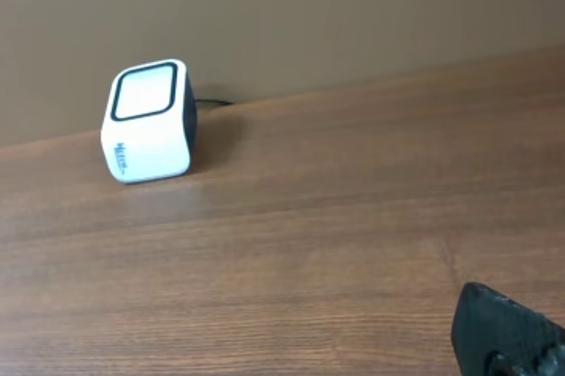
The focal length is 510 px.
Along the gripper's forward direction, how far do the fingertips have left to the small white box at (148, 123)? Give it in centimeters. 39 centimeters
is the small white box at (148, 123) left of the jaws yes
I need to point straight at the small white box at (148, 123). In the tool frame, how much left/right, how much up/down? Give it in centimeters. left by 7 centimeters; down by 14 centimeters
